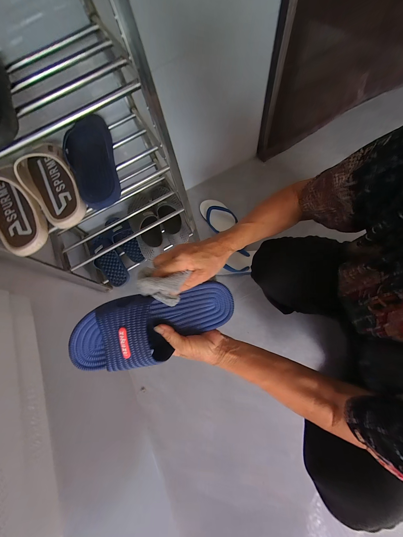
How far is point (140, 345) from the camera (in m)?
0.261
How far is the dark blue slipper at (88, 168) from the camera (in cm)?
40.2
